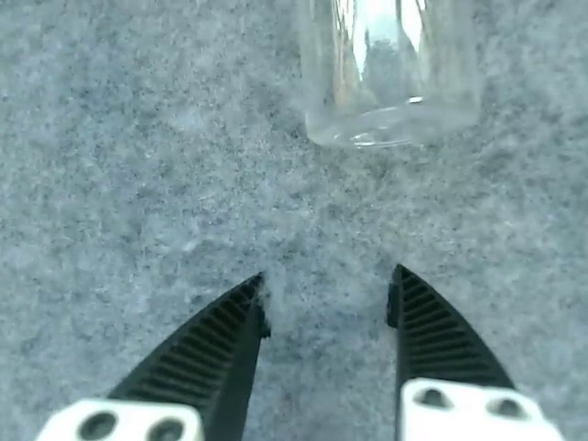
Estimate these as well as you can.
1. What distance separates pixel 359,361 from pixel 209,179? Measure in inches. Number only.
3.0
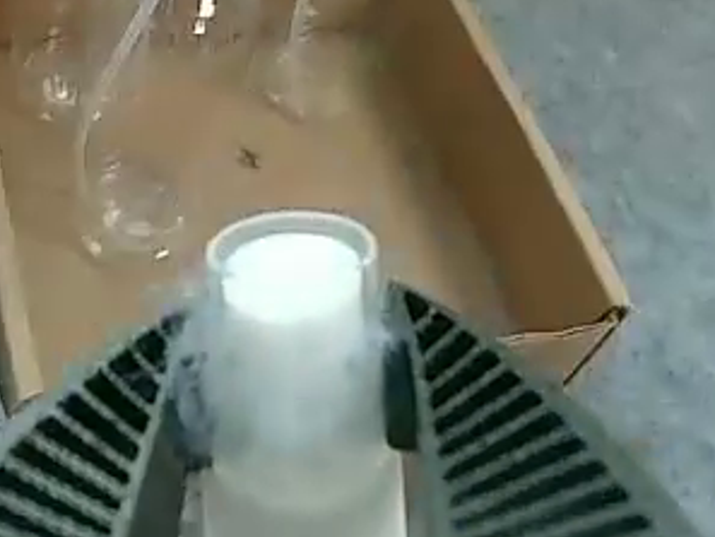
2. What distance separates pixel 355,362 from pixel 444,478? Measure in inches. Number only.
0.9
